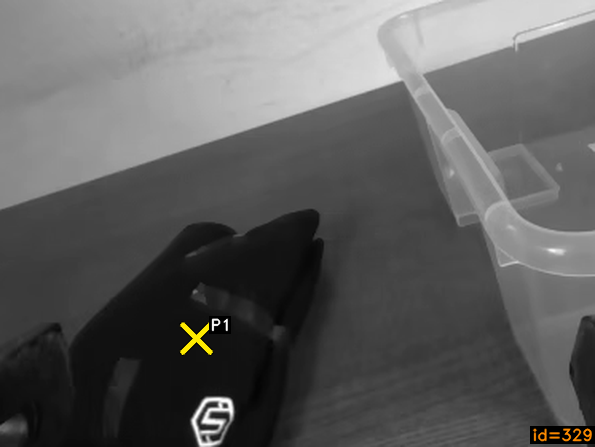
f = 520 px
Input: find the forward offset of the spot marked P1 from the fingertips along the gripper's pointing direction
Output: 13.5cm
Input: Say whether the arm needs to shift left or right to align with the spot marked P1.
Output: left
